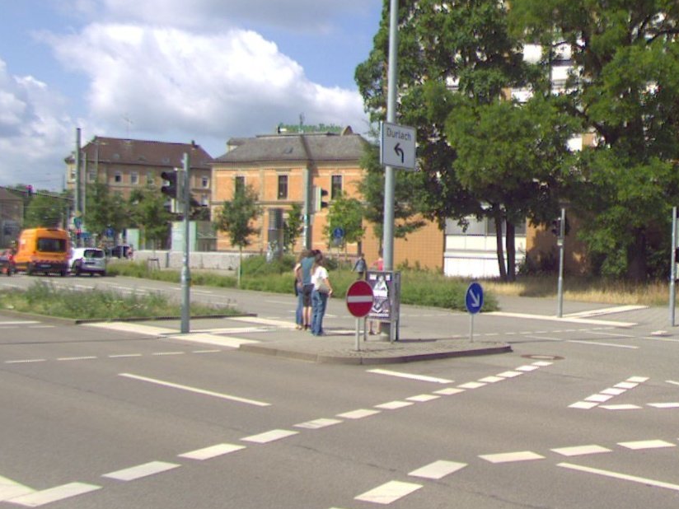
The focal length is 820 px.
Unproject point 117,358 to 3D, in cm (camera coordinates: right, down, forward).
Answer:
(-307, 143, 1223)

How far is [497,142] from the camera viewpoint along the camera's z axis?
104 ft

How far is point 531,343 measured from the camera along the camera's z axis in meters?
16.0

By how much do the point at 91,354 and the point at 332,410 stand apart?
5.75 metres

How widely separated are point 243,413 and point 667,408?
14.8 feet

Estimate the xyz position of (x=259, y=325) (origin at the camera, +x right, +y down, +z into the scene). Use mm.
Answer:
(-1677, 1496, 18373)

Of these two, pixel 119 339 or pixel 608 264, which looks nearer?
pixel 119 339

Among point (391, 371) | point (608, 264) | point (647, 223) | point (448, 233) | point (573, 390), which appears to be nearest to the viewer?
point (573, 390)

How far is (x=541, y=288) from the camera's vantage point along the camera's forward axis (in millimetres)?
35324

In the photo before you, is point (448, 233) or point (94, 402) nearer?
point (94, 402)

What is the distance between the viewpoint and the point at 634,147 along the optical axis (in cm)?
3304

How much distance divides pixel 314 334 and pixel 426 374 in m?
4.44

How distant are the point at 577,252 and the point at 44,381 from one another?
41780 mm

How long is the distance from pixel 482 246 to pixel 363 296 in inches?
1549

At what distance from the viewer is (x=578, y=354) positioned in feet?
45.7

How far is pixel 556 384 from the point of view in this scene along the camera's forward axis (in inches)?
410

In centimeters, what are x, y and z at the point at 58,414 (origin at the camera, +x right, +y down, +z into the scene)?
(-247, 139, 783)

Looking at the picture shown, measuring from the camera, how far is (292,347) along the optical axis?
43.7 feet

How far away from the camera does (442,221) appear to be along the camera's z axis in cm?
4305

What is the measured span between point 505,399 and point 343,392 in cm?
185

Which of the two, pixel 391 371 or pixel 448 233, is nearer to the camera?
pixel 391 371

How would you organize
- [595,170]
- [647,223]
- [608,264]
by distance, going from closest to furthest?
[595,170], [647,223], [608,264]

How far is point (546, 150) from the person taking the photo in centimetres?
3192
